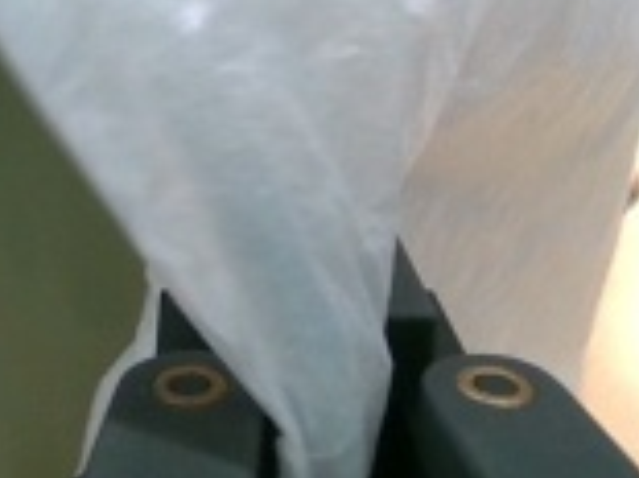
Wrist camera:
What's the camera depth reading for the spot at pixel x=348, y=253?
7.9 cm
Range to the spot at pixel x=237, y=35?
7.8 cm
How much distance lies between the spot at pixel x=232, y=150 and the spot at pixel x=439, y=418, point to point?
2.8 cm
How far away does the spot at pixel x=224, y=67 sit from the point where this was shot?
7.8 cm
Guess how far the spot at pixel x=245, y=265 is from the lens.
7.7 cm
